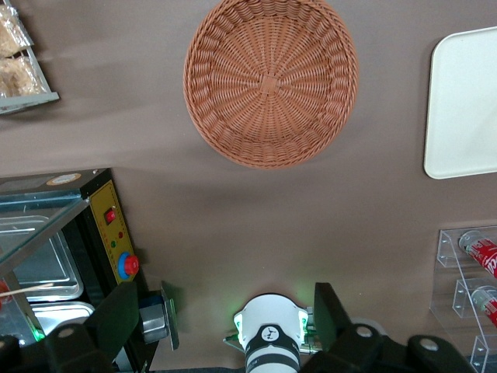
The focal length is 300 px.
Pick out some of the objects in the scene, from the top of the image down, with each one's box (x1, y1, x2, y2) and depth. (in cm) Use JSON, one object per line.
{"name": "round wicker basket", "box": [183, 0, 358, 169], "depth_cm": 54.2}
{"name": "gray rack", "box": [0, 0, 60, 114], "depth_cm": 54.9}
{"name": "white rectangular tray", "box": [425, 27, 497, 179], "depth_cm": 57.5}
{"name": "plastic-wrapped bread", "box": [0, 57, 46, 97], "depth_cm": 51.8}
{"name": "black and yellow machine", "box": [0, 169, 158, 372], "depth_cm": 56.2}
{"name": "metal tray", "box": [0, 215, 83, 302], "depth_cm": 60.6}
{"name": "clear acrylic rack", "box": [430, 226, 497, 373], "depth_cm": 70.5}
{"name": "red soda bottle", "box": [458, 230, 497, 277], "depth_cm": 62.4}
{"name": "metal tray", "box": [33, 302, 95, 335], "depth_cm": 64.7}

